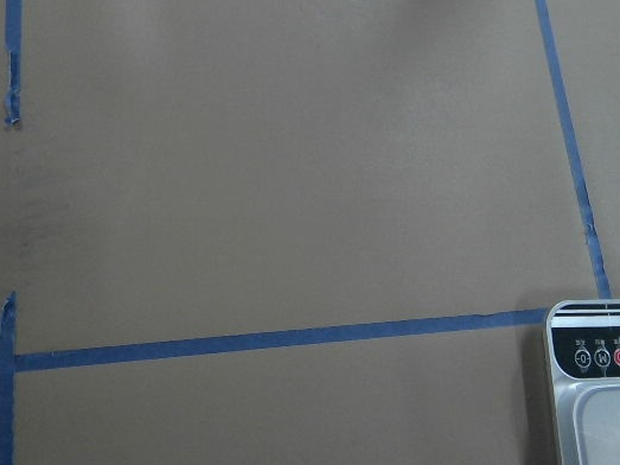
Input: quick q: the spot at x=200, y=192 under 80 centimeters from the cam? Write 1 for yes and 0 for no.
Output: 1
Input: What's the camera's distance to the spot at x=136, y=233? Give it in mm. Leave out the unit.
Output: 349
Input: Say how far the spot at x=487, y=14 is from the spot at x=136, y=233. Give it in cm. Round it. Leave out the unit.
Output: 32
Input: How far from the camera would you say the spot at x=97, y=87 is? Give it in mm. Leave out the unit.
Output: 364
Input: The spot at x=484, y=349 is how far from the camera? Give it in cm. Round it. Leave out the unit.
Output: 38
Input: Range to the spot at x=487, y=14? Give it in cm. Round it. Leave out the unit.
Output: 44
